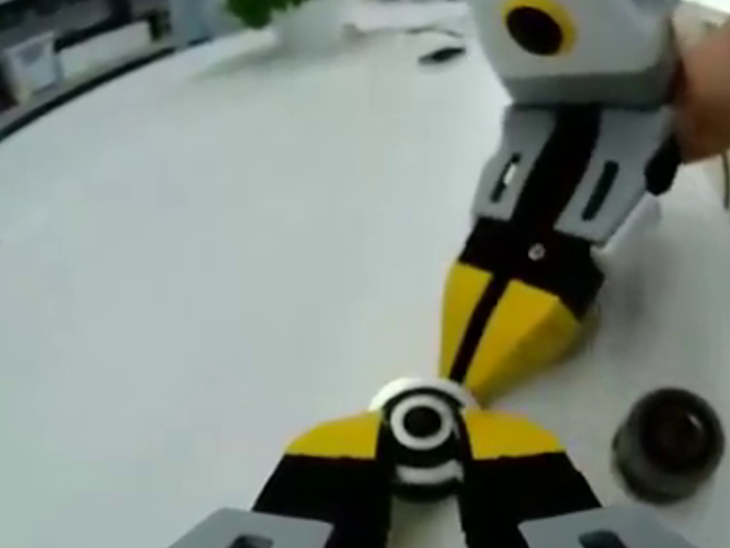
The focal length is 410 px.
What depth would a depth sensor at the camera report for the held wheel near (x=422, y=418)? I need it in centimeters. Just the number.
13.0
I'd like the distance from the camera to the spot at pixel (x=146, y=230). I need it in centimeters. Just the number.
27.0
I want to know how far the spot at pixel (x=202, y=490) is from the camera. I need it in centimeters. Just the number.
13.1
Let me know the depth of the spot at pixel (x=635, y=10). I need it in centimeters. Just the number.
9.9
Find the depth of the spot at pixel (x=593, y=463). I need it in centimeters. Just the number.
12.1
